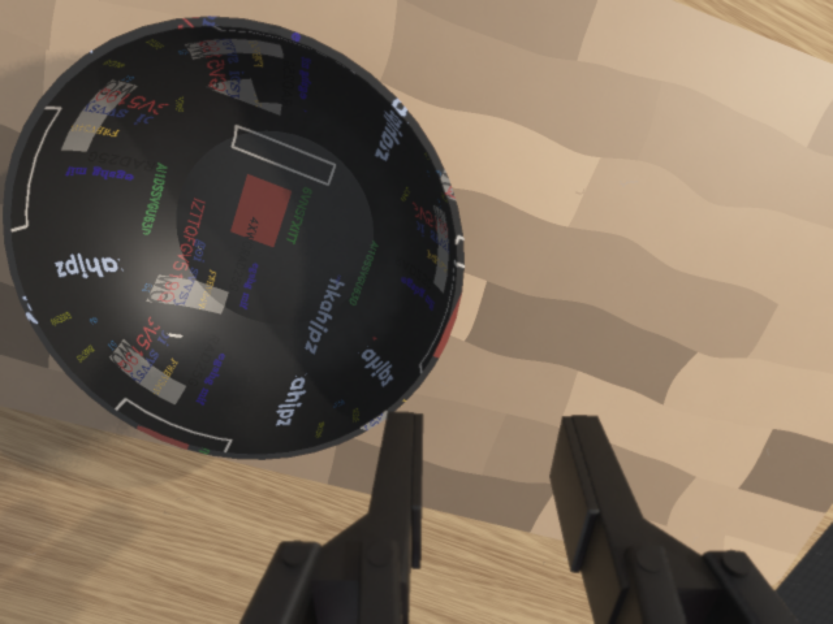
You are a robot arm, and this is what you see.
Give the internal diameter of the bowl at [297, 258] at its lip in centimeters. 14.7 cm
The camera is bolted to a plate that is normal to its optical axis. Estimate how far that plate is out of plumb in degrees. 70°
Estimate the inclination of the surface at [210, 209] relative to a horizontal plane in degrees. 0°
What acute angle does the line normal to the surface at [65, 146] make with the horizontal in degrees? 12°
